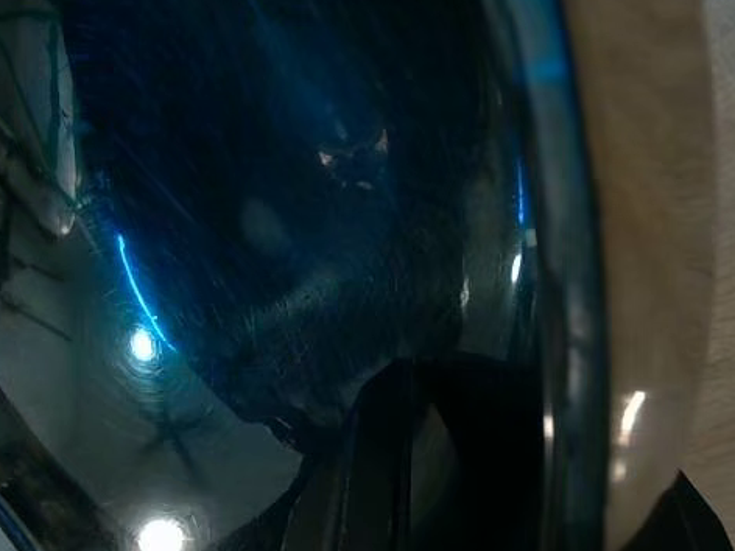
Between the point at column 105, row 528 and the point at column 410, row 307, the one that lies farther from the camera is the point at column 105, row 528.
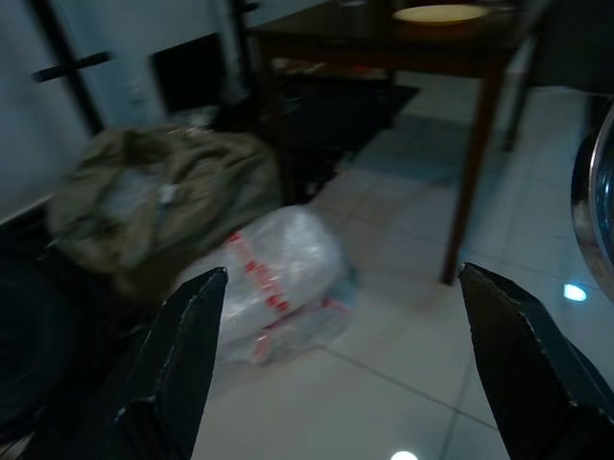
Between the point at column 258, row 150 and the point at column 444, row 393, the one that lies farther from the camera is the point at column 258, row 150.
